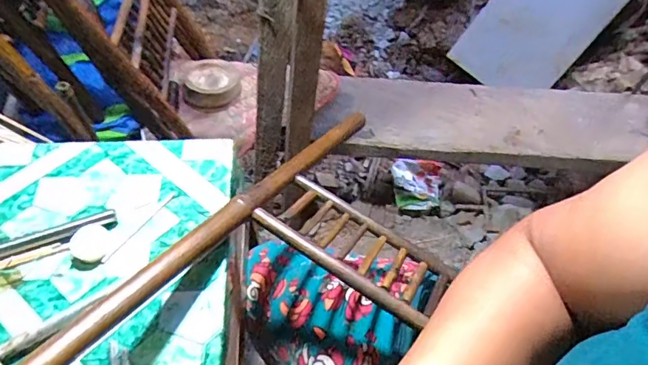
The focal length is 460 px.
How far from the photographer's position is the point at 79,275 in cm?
40.3

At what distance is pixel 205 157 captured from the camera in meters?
0.474

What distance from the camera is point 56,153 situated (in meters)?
0.471

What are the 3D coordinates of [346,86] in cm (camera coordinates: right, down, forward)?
(4.5, -19.1, 92.1)

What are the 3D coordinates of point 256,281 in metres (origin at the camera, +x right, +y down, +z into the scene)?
(-0.079, 0.115, 0.538)

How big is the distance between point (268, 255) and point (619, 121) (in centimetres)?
79.5

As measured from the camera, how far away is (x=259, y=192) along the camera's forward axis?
0.441 meters

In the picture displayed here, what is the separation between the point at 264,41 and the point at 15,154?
33.7cm

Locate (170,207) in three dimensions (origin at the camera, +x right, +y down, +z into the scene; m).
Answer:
(-0.148, 0.024, 0.443)

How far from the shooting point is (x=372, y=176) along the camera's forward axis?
1.130 meters

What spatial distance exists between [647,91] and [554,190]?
284mm

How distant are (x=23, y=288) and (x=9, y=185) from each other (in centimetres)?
11.5

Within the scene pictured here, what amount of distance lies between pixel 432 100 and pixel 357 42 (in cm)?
38.8

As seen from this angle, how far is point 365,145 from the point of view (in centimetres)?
86.6

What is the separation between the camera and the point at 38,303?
39.0 centimetres

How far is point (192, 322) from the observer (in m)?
0.383

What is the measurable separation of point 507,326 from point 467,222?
80.0cm

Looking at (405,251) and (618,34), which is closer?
(405,251)

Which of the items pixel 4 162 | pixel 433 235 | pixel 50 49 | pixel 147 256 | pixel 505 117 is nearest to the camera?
pixel 147 256

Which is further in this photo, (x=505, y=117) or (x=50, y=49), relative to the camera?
(x=505, y=117)

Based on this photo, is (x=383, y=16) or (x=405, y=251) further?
(x=383, y=16)

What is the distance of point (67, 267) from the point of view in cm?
40.5

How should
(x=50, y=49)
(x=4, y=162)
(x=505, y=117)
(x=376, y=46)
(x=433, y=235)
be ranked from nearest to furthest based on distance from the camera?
1. (x=4, y=162)
2. (x=50, y=49)
3. (x=505, y=117)
4. (x=433, y=235)
5. (x=376, y=46)
